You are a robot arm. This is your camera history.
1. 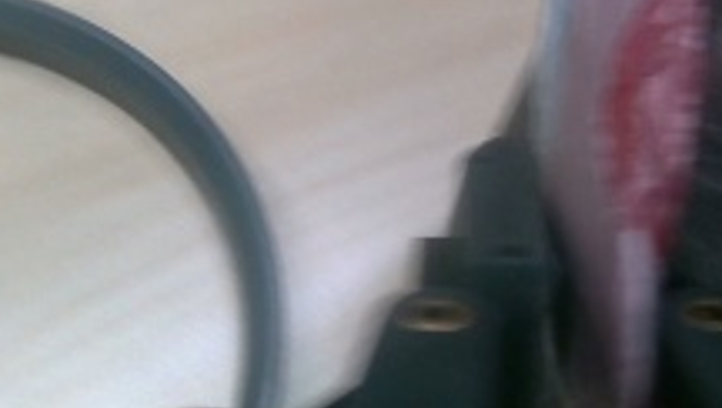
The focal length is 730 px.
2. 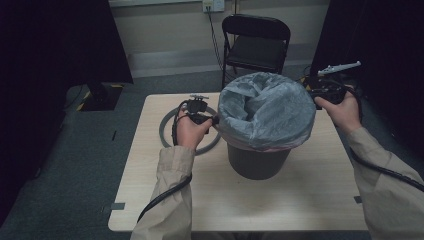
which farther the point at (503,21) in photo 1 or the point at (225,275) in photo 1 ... the point at (503,21) in photo 1
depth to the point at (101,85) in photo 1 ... 280 millimeters
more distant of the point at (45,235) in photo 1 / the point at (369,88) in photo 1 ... the point at (369,88) in photo 1
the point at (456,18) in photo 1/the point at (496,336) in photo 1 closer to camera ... the point at (496,336) in photo 1
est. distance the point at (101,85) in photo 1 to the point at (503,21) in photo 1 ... 178 millimeters
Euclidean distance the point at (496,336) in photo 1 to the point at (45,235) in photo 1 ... 217 millimeters
